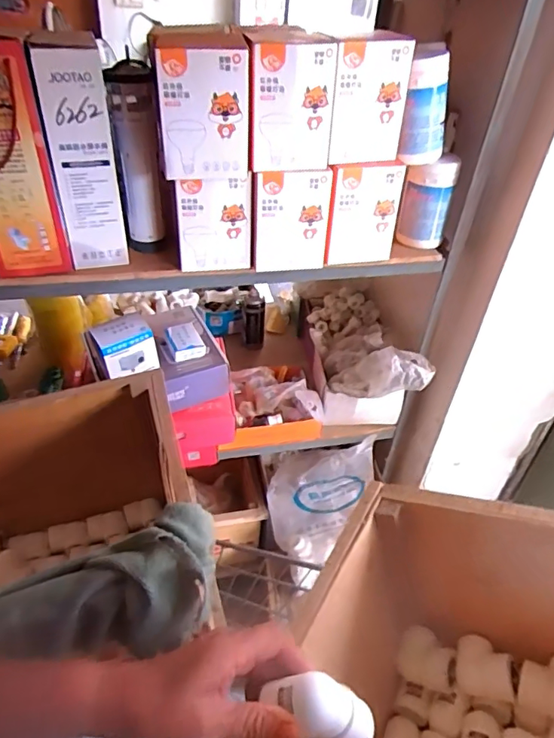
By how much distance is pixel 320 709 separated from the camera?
31.9 centimetres

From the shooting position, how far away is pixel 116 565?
450 mm

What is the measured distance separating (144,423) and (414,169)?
2.072 ft

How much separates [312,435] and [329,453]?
0.316 ft

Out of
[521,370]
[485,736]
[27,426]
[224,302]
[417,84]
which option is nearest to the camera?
[485,736]

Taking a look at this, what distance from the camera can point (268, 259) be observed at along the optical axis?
88.2cm

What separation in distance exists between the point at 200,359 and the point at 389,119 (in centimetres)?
56.8

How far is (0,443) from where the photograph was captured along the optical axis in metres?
0.690

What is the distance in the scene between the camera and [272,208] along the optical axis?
0.825 metres

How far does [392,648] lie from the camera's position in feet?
1.868

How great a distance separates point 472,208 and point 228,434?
2.174ft

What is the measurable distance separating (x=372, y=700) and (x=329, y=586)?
203 mm

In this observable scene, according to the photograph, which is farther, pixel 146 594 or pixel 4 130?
pixel 4 130

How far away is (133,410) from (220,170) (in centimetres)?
37.5

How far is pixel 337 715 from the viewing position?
0.320 meters

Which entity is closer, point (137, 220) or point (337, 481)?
point (137, 220)

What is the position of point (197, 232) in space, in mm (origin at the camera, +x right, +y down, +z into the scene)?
(-133, -228, 848)

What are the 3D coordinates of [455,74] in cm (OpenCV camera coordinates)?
(35.6, -58.9, 102.4)

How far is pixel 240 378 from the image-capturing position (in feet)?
4.288

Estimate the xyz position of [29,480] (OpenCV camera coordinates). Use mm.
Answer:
(-358, 161, 736)

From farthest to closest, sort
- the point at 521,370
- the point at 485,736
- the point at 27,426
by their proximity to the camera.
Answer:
the point at 521,370 > the point at 27,426 > the point at 485,736

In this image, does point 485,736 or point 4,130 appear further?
point 4,130

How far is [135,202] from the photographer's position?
2.884 ft
